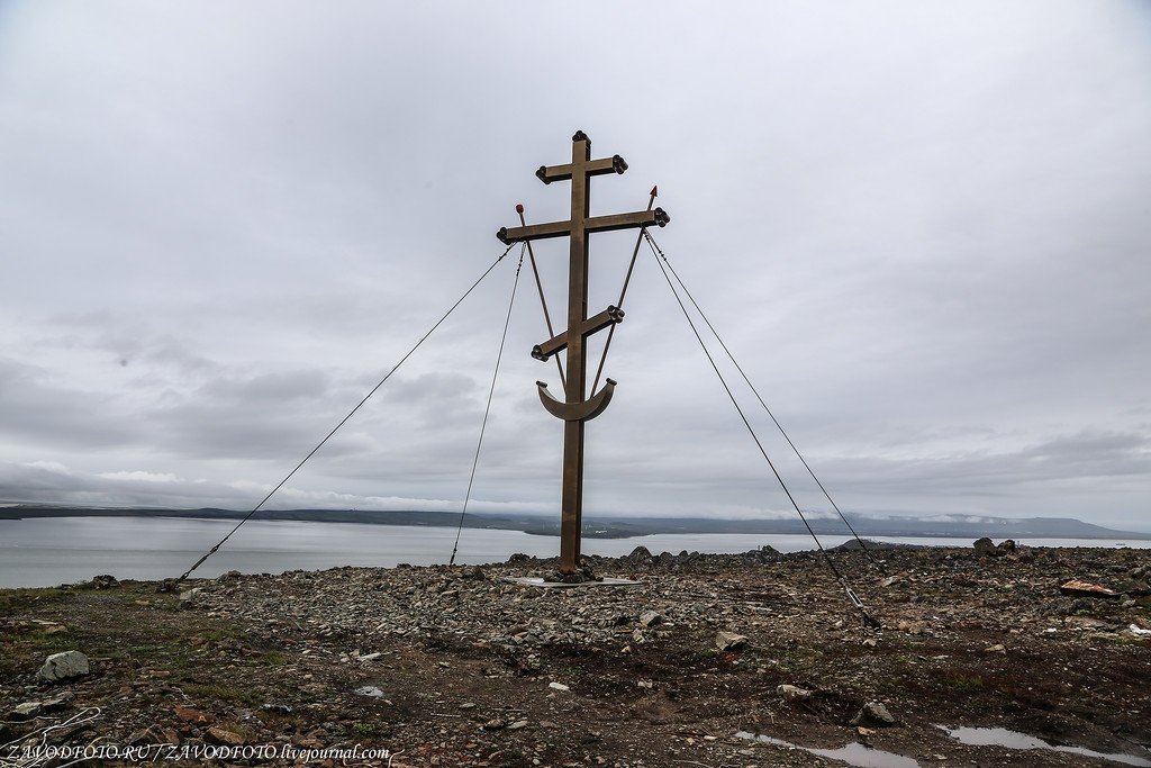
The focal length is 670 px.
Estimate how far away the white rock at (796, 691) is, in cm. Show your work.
Endpoints: (777, 690), (811, 694)
True span ≈ 38.9 cm
Span in the image = √((811 − 777)² + (694 − 690)²) = 34 px
Distance from the camera = focal length × true span ÷ span in the image = 670 × 38.9 ÷ 34 = 766.6 cm
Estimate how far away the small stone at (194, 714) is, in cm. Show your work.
Endpoints: (174, 709), (210, 721)
True span ≈ 34.2 cm
Span in the image = √((210 − 174)² + (721 − 709)²) = 38 px
Distance from the camera = focal length × true span ÷ span in the image = 670 × 34.2 ÷ 38 = 603.0 cm
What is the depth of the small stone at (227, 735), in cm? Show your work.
Endpoints: (204, 732), (244, 744)
True span ≈ 35.2 cm
Span in the image = √((244 − 204)² + (744 − 732)²) = 42 px
Distance from the camera = focal length × true span ÷ span in the image = 670 × 35.2 ÷ 42 = 561.5 cm
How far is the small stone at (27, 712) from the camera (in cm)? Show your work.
Endpoints: (9, 713), (42, 709)
True span ≈ 28.8 cm
Span in the image = √((42 − 9)² + (713 − 709)²) = 33 px
Distance from the camera = focal length × true span ÷ span in the image = 670 × 28.8 ÷ 33 = 584.7 cm
